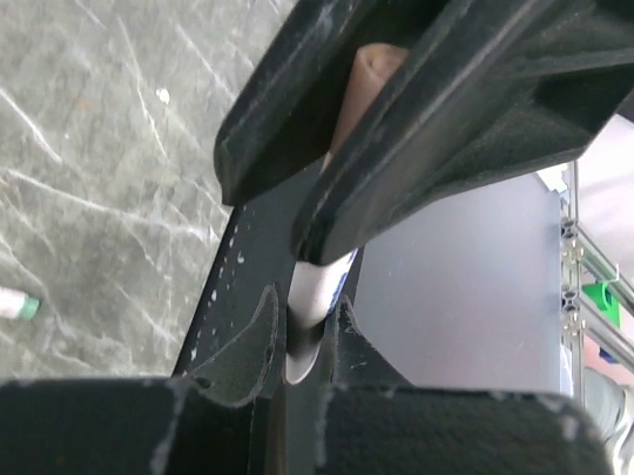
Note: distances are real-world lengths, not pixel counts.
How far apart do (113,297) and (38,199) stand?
6.4 centimetres

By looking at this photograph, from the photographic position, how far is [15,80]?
0.820 feet

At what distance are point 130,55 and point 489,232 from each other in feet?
1.379

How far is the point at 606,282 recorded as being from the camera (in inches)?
28.68

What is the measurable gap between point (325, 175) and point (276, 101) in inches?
0.51

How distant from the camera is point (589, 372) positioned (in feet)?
2.366

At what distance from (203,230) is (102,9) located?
0.150 metres

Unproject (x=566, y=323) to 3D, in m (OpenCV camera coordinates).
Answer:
(0.350, 0.120, 0.626)

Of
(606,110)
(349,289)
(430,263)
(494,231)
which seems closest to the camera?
(606,110)

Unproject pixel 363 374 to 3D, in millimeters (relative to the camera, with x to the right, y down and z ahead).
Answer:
(8, 24, 81)

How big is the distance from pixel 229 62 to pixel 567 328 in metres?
0.565

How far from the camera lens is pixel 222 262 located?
30.5 cm

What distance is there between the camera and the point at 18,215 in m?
0.237

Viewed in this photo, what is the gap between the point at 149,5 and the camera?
0.313 m

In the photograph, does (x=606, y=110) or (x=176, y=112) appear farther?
(x=176, y=112)

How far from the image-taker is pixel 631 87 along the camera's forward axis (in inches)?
3.51

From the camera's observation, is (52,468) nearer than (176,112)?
Yes

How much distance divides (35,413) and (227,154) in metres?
0.039

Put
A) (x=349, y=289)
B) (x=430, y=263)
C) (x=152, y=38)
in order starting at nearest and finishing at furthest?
(x=152, y=38), (x=349, y=289), (x=430, y=263)

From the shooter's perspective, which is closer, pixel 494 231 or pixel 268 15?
pixel 268 15

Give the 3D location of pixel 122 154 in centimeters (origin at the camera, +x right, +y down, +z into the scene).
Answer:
(-11.6, -5.0, 27.9)

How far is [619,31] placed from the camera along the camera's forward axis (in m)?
0.082

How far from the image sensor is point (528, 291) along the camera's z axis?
579 millimetres
